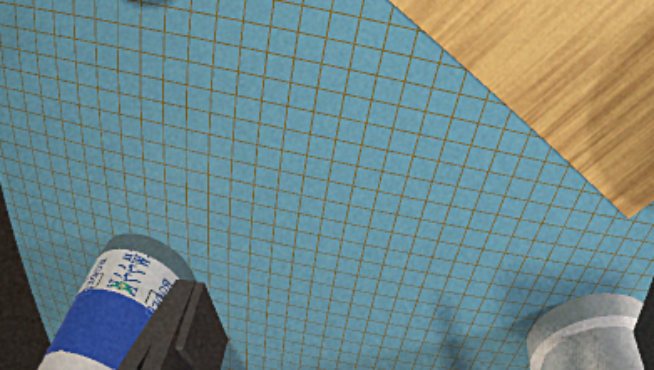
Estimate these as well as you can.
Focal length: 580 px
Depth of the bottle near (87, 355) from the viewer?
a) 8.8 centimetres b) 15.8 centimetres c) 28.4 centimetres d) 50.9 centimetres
c)
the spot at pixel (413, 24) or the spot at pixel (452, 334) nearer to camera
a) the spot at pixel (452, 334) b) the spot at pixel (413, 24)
b)
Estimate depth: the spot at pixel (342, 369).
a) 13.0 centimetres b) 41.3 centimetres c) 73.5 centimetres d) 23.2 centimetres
b)
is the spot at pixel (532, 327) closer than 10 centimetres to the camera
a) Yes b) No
b)
